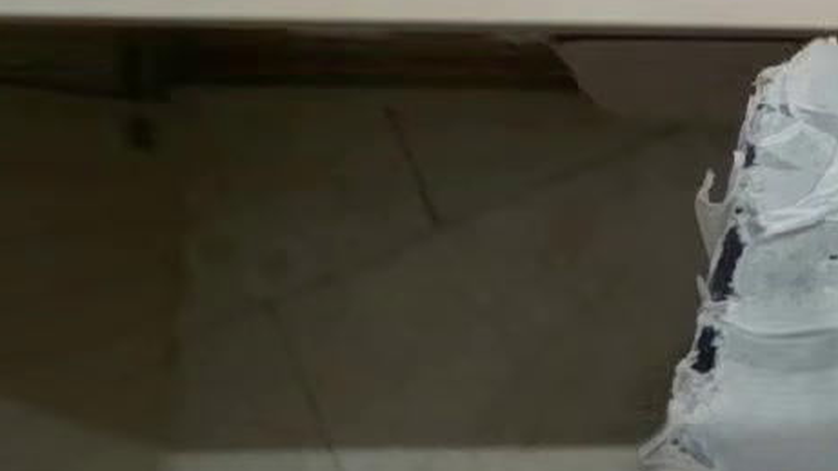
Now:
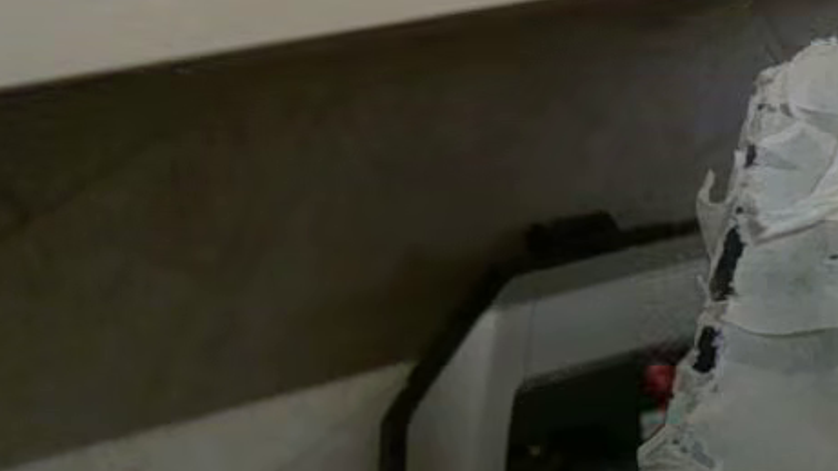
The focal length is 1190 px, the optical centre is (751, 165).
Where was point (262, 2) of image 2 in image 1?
out of view
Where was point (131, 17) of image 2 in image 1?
out of view
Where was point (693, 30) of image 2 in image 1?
out of view
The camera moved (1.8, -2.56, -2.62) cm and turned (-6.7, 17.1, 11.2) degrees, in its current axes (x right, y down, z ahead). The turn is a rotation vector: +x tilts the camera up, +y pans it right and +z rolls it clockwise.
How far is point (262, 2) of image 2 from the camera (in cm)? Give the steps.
Same point in image 1: out of view, so can't triangulate
Depth by eye: about 30.2 cm
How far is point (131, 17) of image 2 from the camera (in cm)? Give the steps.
Same point in image 1: out of view, so can't triangulate
Depth by eye: about 28.9 cm
